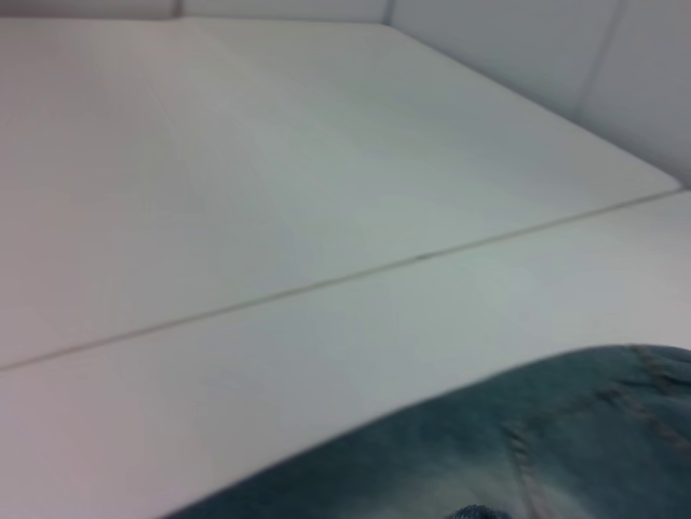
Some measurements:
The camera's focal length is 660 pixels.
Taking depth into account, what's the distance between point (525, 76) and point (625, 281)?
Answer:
53.5cm
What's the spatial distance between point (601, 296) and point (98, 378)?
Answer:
39.9cm
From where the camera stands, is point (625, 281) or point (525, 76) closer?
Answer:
point (625, 281)
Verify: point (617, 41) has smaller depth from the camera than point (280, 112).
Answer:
no
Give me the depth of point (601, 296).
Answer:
55.0cm
